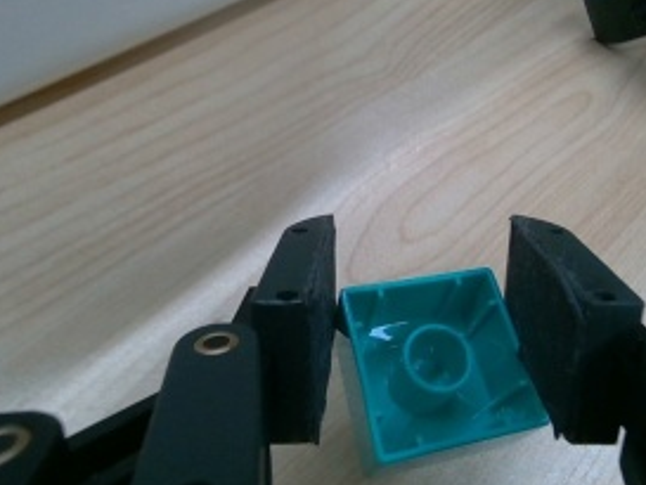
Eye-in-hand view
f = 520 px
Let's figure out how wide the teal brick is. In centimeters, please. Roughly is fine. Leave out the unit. 3
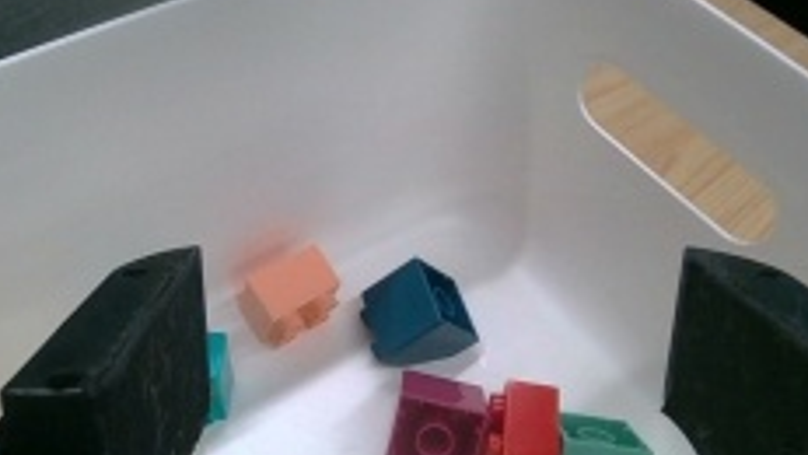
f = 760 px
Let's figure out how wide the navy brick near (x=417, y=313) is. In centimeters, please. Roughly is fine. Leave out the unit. 4
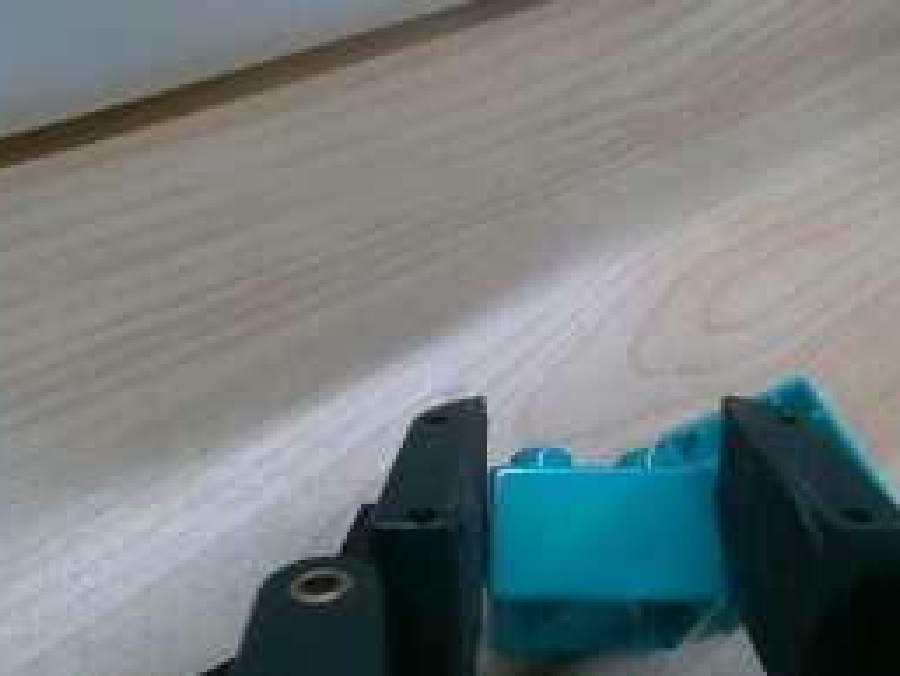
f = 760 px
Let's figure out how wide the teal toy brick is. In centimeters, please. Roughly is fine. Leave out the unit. 3
